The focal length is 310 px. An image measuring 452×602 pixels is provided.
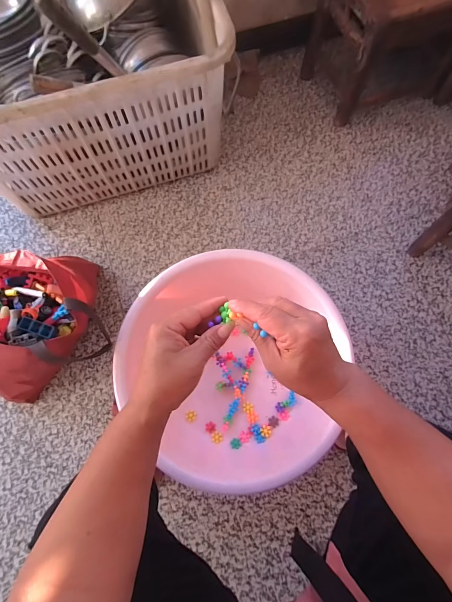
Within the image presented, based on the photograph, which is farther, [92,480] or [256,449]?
[256,449]

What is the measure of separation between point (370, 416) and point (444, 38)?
4.159 ft

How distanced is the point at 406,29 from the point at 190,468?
1496 mm

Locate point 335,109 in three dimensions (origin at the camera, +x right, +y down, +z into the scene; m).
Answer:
(0.371, -0.649, 1.051)

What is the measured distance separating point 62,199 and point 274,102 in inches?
30.41

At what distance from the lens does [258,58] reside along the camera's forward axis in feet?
3.755

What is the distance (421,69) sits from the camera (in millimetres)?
1082

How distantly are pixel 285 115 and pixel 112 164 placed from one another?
0.619 m

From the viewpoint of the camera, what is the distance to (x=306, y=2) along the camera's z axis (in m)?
1.035

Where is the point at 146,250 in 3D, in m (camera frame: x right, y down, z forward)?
(-0.232, -0.148, 0.908)

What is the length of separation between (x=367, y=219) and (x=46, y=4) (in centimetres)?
85.5

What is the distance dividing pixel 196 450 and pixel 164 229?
0.611 m

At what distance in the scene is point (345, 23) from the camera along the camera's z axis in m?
0.877

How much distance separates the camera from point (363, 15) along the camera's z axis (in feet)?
2.590

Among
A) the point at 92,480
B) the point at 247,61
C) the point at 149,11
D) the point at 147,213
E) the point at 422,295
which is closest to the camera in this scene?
the point at 92,480

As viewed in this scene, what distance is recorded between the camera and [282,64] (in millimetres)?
1135

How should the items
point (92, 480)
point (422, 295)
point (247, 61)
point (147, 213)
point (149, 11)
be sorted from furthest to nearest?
1. point (247, 61)
2. point (147, 213)
3. point (422, 295)
4. point (149, 11)
5. point (92, 480)

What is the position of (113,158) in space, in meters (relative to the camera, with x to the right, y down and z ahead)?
(-0.285, -0.361, 0.785)

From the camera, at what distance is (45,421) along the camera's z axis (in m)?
0.775

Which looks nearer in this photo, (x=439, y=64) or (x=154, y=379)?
(x=154, y=379)

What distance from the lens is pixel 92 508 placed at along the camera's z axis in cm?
26.5

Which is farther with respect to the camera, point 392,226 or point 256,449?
point 392,226

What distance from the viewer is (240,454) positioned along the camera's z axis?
0.728 m
